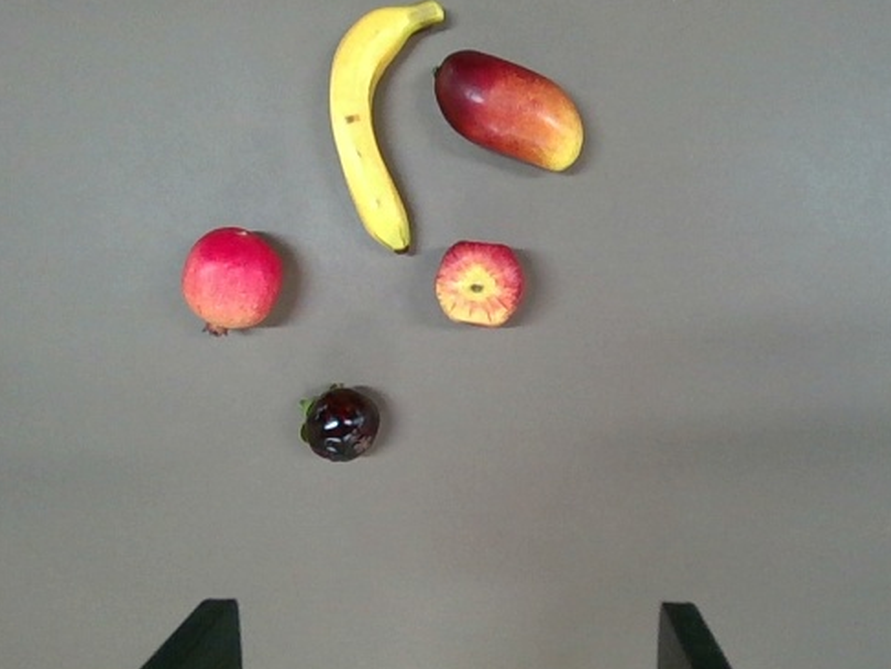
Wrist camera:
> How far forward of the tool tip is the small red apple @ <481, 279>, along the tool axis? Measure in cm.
37.2 centimetres.
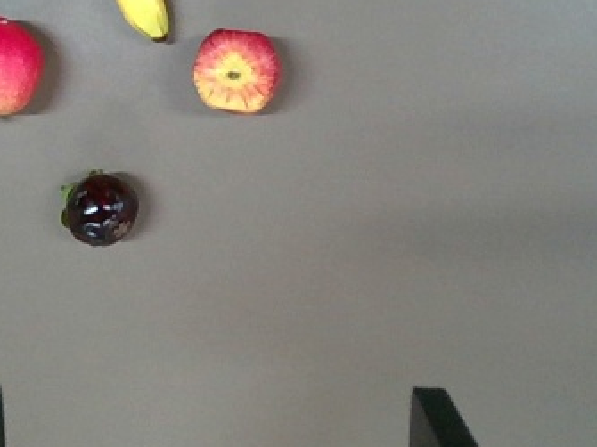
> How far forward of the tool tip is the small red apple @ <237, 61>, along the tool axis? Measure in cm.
36.6 centimetres.
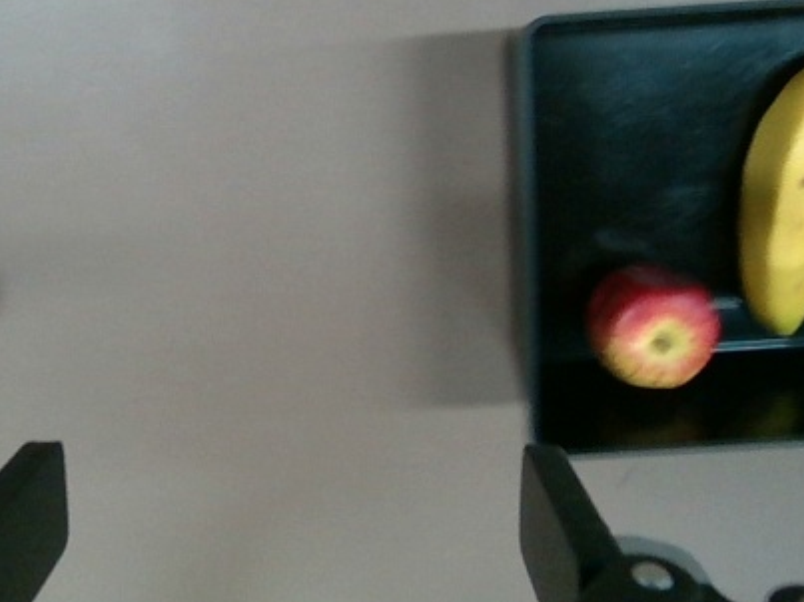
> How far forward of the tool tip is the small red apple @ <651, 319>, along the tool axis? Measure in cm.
27.8 centimetres.
